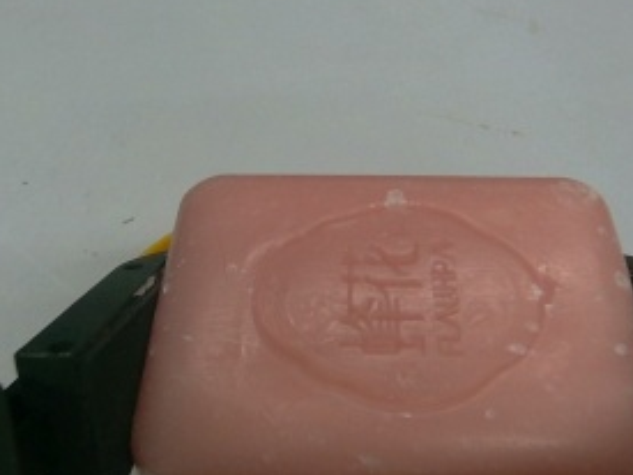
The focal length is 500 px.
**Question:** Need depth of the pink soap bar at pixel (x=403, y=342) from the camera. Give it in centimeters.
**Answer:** 7.1 cm

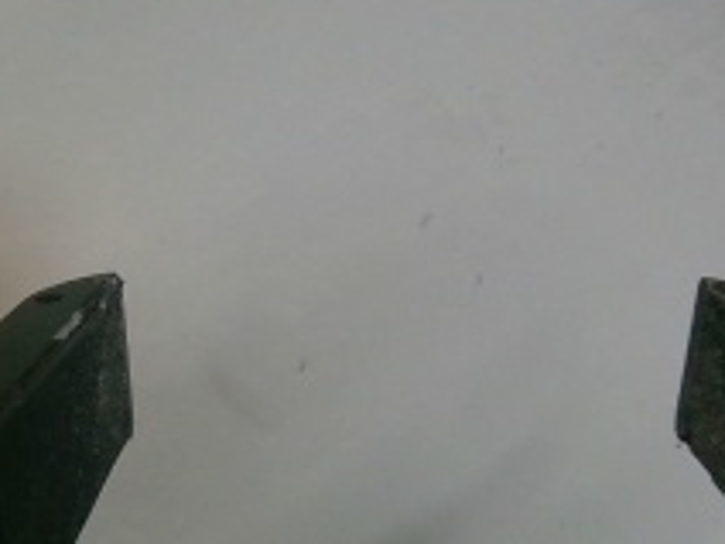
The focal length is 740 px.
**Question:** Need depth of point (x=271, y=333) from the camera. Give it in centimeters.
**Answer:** 17.8 cm

